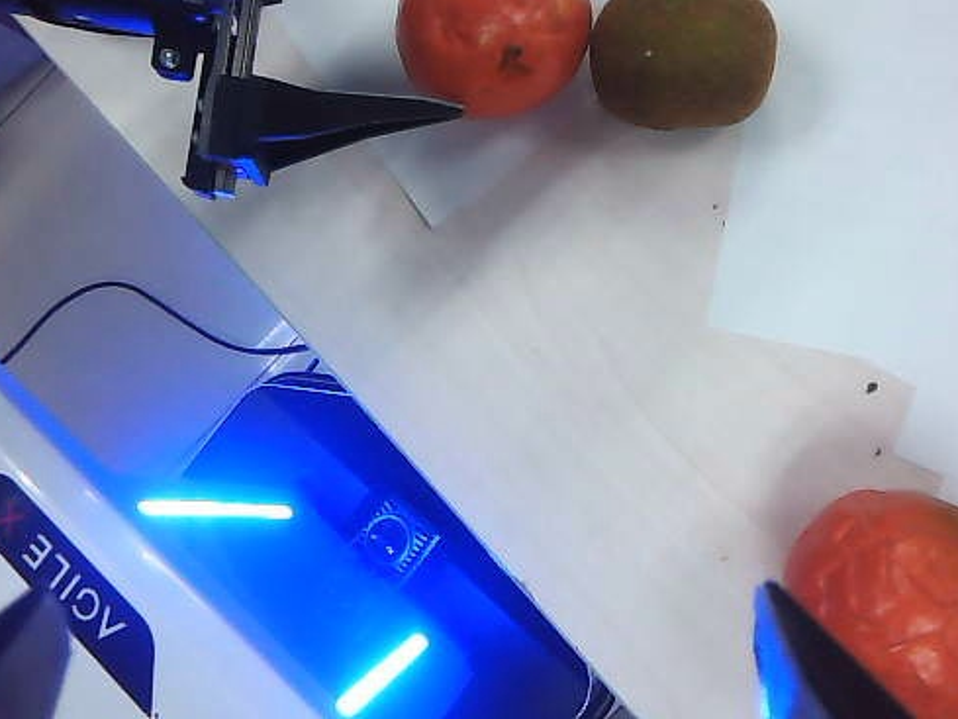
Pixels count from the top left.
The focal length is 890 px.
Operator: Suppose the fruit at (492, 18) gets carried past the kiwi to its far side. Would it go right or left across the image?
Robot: Right.
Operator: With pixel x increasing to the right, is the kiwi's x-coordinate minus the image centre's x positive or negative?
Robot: Positive.
